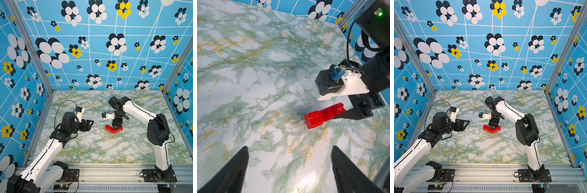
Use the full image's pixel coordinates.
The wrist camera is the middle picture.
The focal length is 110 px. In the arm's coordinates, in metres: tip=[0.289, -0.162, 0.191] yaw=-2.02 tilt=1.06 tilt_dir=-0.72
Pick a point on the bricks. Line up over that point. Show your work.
Bricks: pixel (323, 115)
Spot straight below the gripper: (253, 156)
Offset right in the picture ≈ 0.171 m
Offset up in the picture ≈ 0.094 m
Picture right, in the arm's axes = (cos(yaw), sin(yaw)) = (cos(-2.02), sin(-2.02)) = (-0.434, -0.901)
Picture up, in the arm's axes = (-sin(yaw), cos(yaw)) = (0.901, -0.434)
Move = offset right × picture right + offset up × picture up = 0.171 × (-0.434, -0.901) + 0.094 × (0.901, -0.434) = (0.010, -0.195) m
Target = tip + move = (0.289, -0.162) + (0.010, -0.195) = (0.299, -0.357) m
Length of the move = √(0.010² + (-0.195)²) = 0.195 m
Lined up before moving (within 0.02 m)? 0.195 ≥ 0.02, so no
